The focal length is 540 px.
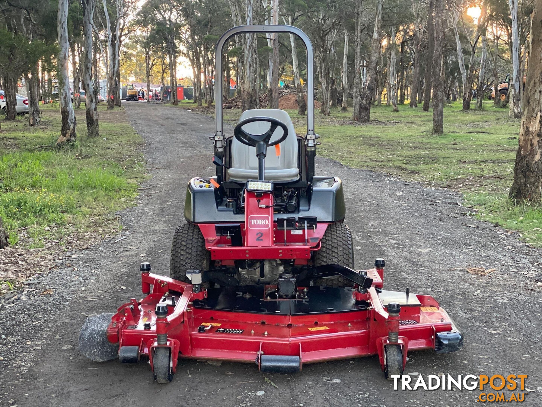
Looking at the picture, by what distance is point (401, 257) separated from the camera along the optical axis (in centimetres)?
609

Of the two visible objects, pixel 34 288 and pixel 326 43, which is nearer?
pixel 34 288

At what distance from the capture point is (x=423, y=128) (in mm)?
22953

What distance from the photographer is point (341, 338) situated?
3.56 m

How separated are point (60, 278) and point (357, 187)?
20.7 ft

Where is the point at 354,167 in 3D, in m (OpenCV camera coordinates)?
(1.99, -0.85, 12.87)

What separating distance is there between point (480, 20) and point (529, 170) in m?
33.3

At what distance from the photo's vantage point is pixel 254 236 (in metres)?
3.91

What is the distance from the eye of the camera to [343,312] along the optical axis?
3736 mm

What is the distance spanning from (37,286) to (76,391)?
2.17 meters

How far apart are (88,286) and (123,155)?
978 centimetres

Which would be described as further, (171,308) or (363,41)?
(363,41)

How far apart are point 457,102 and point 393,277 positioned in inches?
2208

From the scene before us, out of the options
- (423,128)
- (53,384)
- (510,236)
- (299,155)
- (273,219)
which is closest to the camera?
(53,384)

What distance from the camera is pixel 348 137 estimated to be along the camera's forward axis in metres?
19.7

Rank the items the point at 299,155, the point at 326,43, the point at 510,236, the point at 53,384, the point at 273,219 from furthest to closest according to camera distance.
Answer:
the point at 326,43
the point at 510,236
the point at 299,155
the point at 273,219
the point at 53,384

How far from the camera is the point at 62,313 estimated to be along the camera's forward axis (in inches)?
180

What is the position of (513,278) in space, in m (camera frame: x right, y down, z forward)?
(2.41, 0.74, 5.37)

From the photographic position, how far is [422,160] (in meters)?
13.6

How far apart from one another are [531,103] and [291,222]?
545 centimetres

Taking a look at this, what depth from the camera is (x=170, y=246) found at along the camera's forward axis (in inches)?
256

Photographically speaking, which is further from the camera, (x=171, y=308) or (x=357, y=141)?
(x=357, y=141)

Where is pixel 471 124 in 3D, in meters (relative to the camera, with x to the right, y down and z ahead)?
(9.14, -3.59, 24.64)
